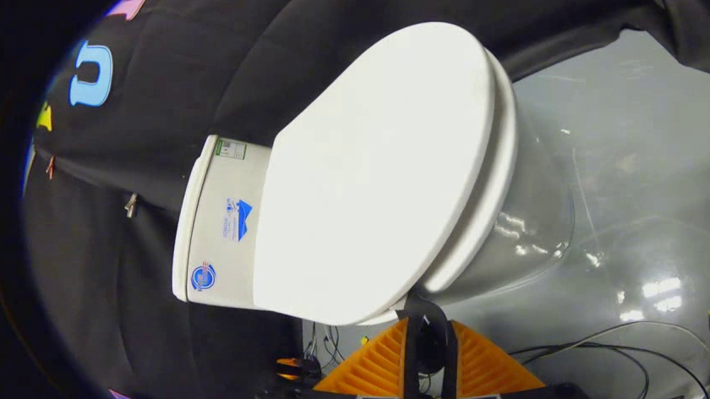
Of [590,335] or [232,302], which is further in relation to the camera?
[232,302]

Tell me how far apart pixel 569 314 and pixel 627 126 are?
368 millimetres

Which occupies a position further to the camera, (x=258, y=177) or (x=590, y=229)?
(x=258, y=177)

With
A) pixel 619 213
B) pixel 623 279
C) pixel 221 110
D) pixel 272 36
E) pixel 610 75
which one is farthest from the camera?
pixel 221 110

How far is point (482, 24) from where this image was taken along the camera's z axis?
17.09 inches

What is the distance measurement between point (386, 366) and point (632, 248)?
1.260 feet

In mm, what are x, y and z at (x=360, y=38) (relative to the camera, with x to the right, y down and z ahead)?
(-17, -403, 516)

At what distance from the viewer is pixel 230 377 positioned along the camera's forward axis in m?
1.03

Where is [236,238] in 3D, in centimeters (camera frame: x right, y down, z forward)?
(-23.3, 8.0, 49.6)

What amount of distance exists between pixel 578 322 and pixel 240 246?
592 millimetres

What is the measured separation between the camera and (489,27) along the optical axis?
17.25 inches

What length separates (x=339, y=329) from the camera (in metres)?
1.05

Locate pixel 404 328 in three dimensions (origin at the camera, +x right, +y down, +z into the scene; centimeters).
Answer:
(2.1, 7.2, 12.0)

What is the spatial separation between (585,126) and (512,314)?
0.40m

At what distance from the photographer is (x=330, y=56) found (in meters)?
0.57

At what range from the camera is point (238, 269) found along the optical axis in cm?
47.4

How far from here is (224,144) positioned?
55.0cm

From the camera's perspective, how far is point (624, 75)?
0.875 ft

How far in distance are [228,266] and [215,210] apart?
12.1 cm

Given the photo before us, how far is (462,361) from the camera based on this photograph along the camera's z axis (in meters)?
0.08

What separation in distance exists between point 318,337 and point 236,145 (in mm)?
1166

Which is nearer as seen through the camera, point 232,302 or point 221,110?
point 232,302

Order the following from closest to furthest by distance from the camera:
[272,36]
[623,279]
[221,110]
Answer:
[623,279] → [272,36] → [221,110]
